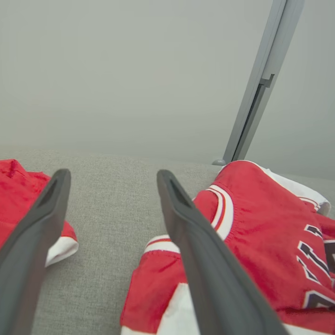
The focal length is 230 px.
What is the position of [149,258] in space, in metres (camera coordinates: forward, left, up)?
(0.189, 0.015, -0.075)

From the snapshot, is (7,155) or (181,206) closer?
(181,206)

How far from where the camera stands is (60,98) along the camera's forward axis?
61.8 centimetres

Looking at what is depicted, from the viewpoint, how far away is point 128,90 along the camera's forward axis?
0.623 metres

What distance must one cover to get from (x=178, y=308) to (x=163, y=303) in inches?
0.44

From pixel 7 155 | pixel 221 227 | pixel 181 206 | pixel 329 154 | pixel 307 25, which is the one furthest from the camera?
pixel 329 154

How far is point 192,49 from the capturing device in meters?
0.589

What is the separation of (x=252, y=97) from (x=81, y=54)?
1.553 ft

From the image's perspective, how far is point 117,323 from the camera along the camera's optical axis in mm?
167

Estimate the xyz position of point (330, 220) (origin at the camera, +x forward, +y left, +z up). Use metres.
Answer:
(0.285, -0.176, -0.058)

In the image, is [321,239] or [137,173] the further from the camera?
[137,173]

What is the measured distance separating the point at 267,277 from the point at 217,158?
56.7 centimetres

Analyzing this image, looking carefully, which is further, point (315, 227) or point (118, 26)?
point (118, 26)

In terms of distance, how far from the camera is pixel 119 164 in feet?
1.261

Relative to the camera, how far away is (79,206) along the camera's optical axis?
0.263 metres

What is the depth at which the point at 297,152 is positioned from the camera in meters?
0.756

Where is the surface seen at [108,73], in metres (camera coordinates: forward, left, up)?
(0.597, 0.160, 0.258)

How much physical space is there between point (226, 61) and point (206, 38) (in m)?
0.077

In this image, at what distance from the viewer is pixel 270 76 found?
643 millimetres

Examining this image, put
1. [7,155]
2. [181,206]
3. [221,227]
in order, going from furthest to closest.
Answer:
[7,155], [221,227], [181,206]

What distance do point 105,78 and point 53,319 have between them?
1.899ft

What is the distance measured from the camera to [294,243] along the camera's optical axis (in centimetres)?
22.1

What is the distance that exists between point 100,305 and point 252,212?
0.176m
